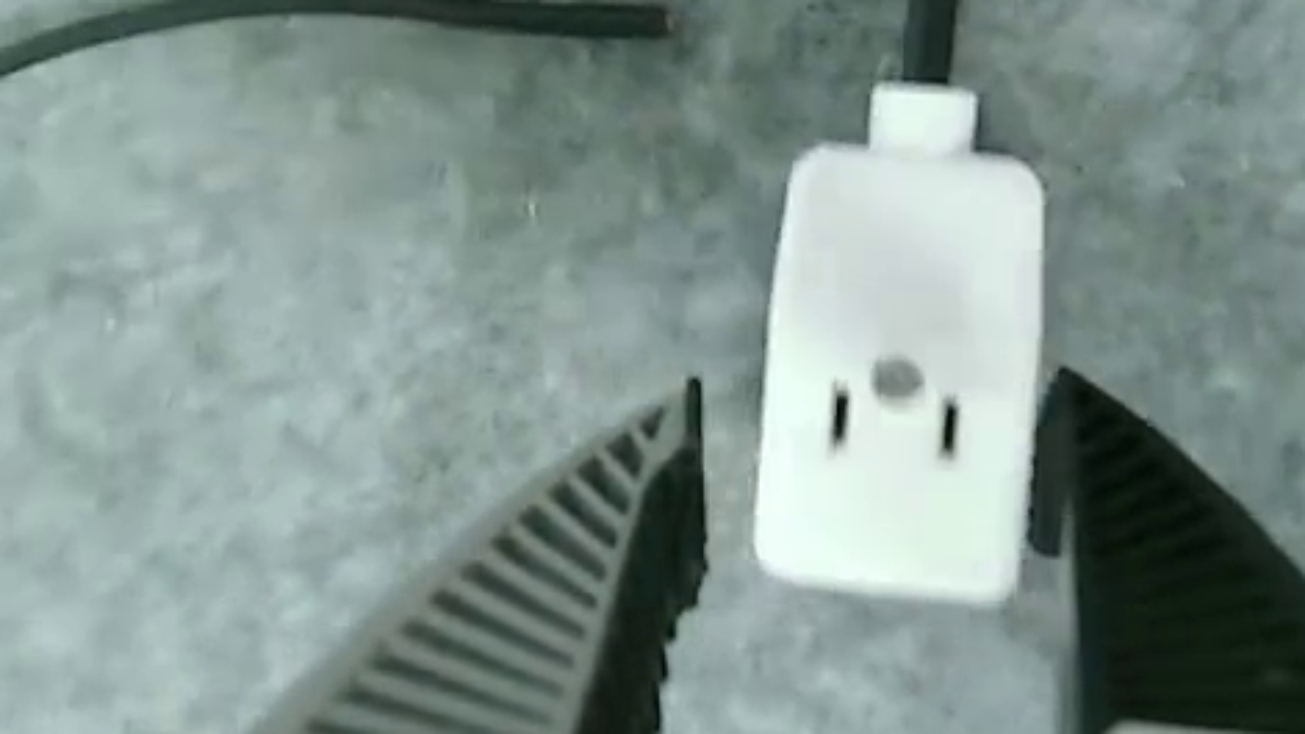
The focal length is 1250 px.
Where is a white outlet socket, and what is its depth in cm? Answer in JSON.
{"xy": [899, 289], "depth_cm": 13.4}
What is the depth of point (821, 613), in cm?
17.3
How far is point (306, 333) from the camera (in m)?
0.173
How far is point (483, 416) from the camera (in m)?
0.173
